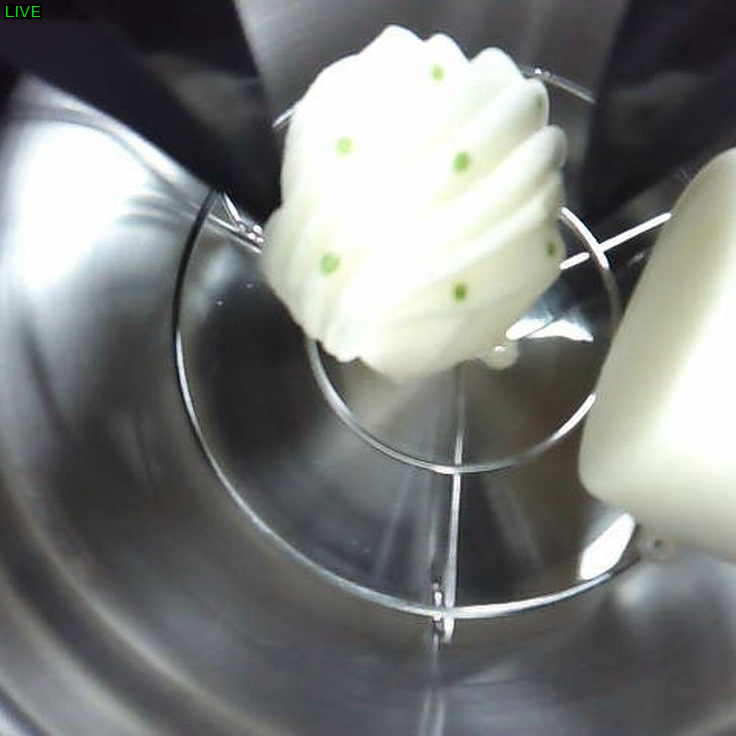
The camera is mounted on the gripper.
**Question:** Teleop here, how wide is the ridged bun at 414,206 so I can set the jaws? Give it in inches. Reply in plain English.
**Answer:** Something like 1.8 inches.

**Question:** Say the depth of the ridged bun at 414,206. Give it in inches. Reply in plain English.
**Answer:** Roughly 4.0 inches.

